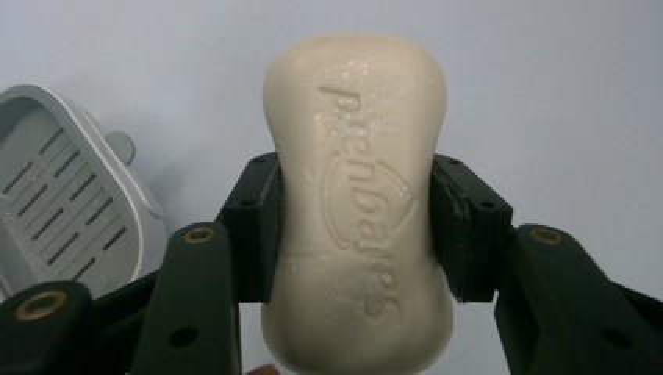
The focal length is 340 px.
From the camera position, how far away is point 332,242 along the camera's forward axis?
0.286 feet

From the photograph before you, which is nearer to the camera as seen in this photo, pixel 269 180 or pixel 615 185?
pixel 269 180

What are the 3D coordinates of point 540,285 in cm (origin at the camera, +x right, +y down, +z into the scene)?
(3.7, 1.7, 6.0)

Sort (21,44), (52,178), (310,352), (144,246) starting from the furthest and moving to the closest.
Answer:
1. (21,44)
2. (52,178)
3. (144,246)
4. (310,352)

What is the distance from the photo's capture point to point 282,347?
90 millimetres

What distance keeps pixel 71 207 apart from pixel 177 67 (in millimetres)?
109

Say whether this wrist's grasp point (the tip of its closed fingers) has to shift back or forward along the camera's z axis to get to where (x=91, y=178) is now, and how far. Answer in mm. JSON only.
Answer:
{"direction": "forward", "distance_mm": 63}

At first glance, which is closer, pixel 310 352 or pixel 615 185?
pixel 310 352

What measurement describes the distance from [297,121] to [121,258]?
127 mm

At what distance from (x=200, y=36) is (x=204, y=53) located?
0.045 ft

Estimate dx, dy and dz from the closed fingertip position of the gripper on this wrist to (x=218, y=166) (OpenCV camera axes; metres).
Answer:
(-0.076, -0.009, 0.104)

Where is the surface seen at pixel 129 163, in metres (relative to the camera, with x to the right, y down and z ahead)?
(-0.100, -0.012, 0.167)

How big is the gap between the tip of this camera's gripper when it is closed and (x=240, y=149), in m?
0.125

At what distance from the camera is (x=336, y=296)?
86 millimetres

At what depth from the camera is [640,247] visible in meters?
0.200

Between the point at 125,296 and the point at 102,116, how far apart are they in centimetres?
19.7

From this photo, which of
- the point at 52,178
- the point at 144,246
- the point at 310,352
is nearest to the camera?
the point at 310,352

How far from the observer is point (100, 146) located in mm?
162

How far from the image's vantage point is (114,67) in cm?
22.6

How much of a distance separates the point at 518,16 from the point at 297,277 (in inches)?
9.55

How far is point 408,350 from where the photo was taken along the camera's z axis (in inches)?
3.38

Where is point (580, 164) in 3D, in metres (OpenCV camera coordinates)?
(0.156, -0.014, 0.211)

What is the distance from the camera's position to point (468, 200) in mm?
79

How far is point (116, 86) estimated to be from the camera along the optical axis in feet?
0.732

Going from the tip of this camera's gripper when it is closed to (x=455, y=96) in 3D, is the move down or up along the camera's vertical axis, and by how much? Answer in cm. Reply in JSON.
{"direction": "up", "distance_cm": 5.5}

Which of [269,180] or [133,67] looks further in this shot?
[133,67]

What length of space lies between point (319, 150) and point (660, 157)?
0.794 ft
